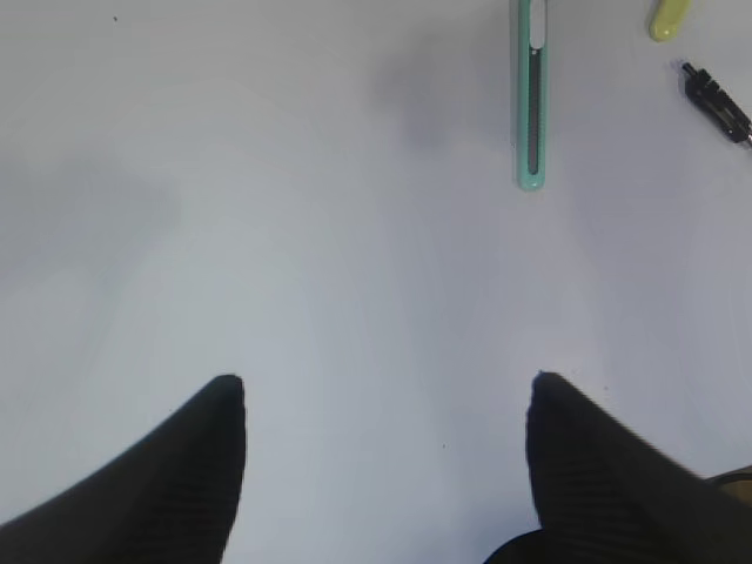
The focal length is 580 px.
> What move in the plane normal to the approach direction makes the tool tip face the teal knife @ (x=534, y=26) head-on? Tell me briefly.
0.086 meters right and 0.080 meters up in the tool frame.
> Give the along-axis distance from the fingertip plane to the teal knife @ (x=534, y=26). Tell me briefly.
About 0.258 meters.
